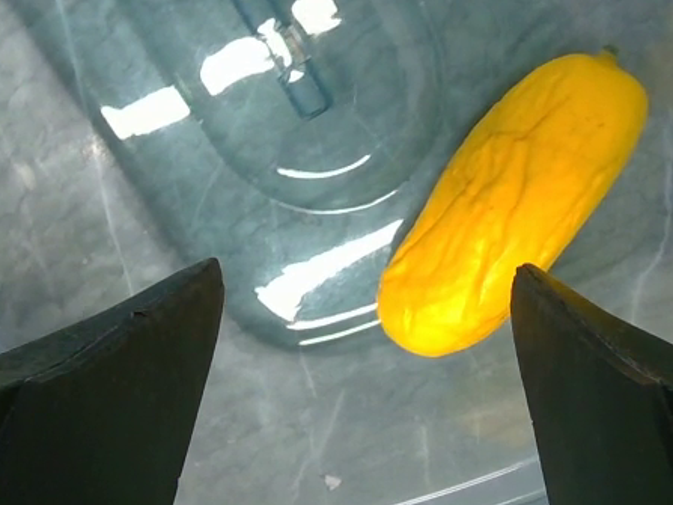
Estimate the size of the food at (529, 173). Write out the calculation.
Physical size ~ 11.9 cm
Endpoints: (403, 345), (615, 58)
Size in pixels = sqrt((615 - 403)**2 + (345 - 58)**2) = 357 px
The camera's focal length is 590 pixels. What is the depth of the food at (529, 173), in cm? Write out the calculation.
Distance from the camera = focal length * physical size / size in pixels = 590 * 11.9 / 357 = 19.7 cm
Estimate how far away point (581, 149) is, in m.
0.177
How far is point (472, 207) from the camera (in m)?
0.191
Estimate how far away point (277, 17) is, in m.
0.219
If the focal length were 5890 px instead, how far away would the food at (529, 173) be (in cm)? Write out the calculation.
Distance from the camera = focal length * physical size / size in pixels = 5890 * 11.9 / 357 = 196.3 cm
